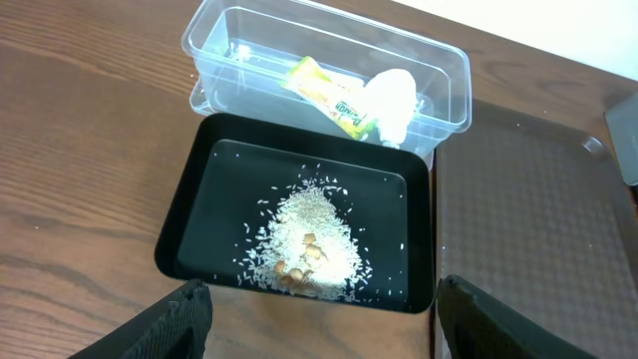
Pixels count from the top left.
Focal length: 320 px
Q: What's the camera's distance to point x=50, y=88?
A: 385 millimeters.
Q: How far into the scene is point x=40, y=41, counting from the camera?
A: 413 millimeters.
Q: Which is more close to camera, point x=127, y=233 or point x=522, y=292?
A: Point x=127, y=233.
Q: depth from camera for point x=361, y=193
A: 399 millimeters.
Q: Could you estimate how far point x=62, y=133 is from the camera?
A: 362 millimeters.
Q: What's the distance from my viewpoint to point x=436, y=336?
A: 337 millimeters.
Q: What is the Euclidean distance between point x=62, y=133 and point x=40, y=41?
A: 152 millimeters.
